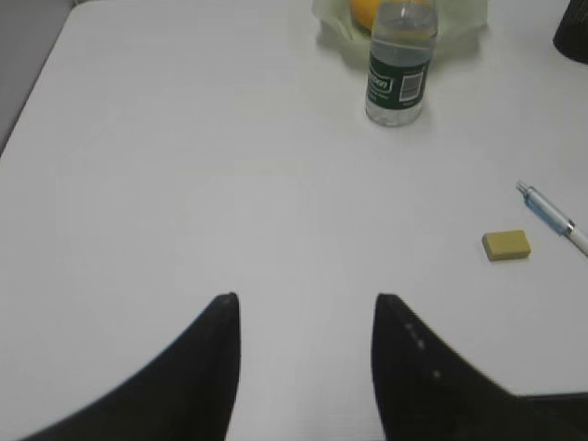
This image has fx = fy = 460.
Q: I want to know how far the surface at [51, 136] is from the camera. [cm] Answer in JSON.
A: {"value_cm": 49.2}
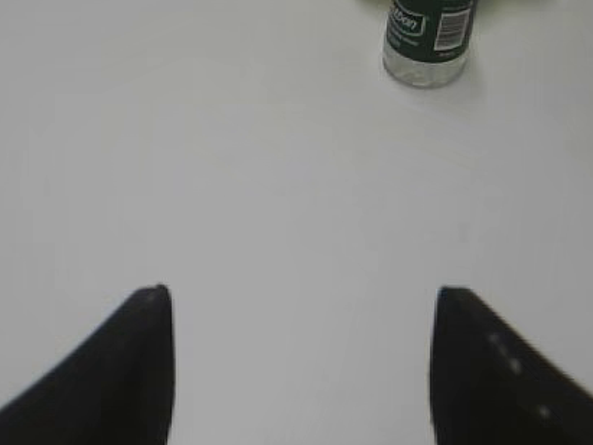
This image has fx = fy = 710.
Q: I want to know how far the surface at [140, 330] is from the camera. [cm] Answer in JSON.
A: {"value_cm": 10.1}
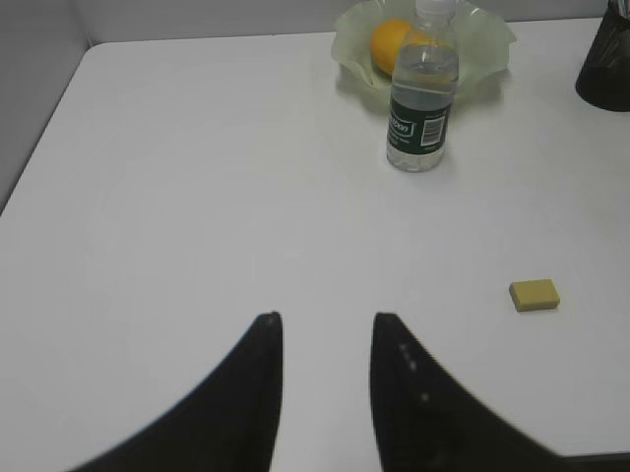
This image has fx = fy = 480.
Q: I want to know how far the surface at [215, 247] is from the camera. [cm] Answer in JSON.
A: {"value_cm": 43.8}
